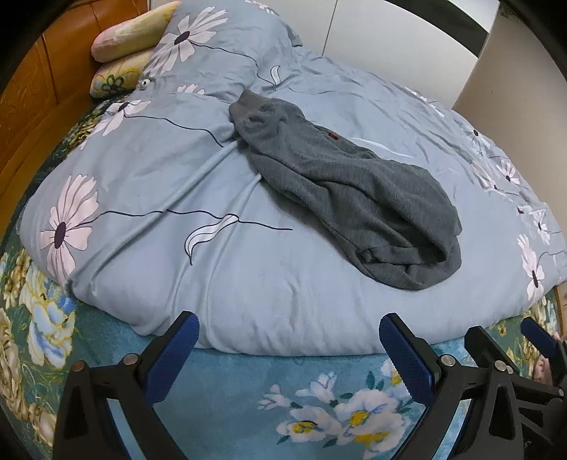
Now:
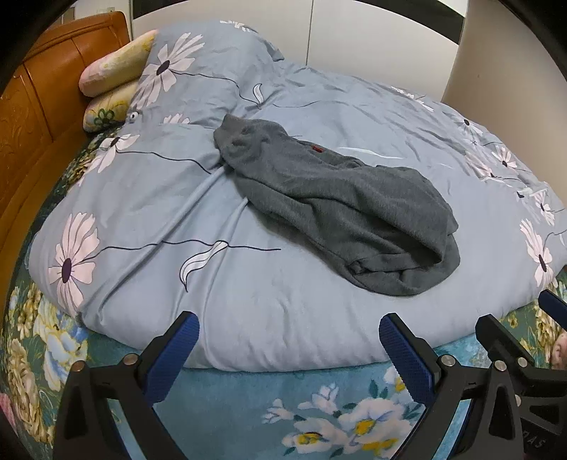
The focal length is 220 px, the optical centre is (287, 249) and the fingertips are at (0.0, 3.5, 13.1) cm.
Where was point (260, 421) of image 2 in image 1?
[255, 407]
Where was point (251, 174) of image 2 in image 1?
[267, 151]
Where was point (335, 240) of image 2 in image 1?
[349, 226]
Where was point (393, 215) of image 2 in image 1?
[407, 209]
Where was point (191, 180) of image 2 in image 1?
[203, 151]
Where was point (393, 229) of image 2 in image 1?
[404, 223]
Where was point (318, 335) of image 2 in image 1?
[324, 320]
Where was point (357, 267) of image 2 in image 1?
[368, 256]
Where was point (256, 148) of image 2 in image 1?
[273, 126]
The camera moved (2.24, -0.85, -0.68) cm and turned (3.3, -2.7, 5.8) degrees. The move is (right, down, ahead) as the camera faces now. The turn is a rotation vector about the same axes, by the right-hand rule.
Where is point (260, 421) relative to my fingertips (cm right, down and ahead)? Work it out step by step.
Match in image 1: (255, 407)
Lens distortion: too large to triangulate
Depth ≈ 18.6 cm
Right of the camera ≈ -3.0 cm
Down from the camera ≈ 19.0 cm
From the fingertips = (right, down, depth) − fingertips = (-3.0, 19.0, 18.6) − (0.0, 3.5, 13.1) = (-3.0, 15.5, 5.5) cm
Between the fingers? no
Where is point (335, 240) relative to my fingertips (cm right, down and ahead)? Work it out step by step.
Match in image 1: (349, 226)
Lens distortion: too large to triangulate
Depth ≈ 22.8 cm
Right of the camera = (x − centre x) × depth ÷ focal length = (335 − 287) × 22.8 ÷ 220 = 5.0 cm
Down from the camera = (y − centre y) × depth ÷ focal length = (240 − 249) × 22.8 ÷ 220 = -0.9 cm
From the fingertips = (right, down, depth) − fingertips = (5.0, -0.9, 22.8) − (0.0, 3.5, 13.1) = (5.0, -4.4, 9.7) cm
Between the fingers? no
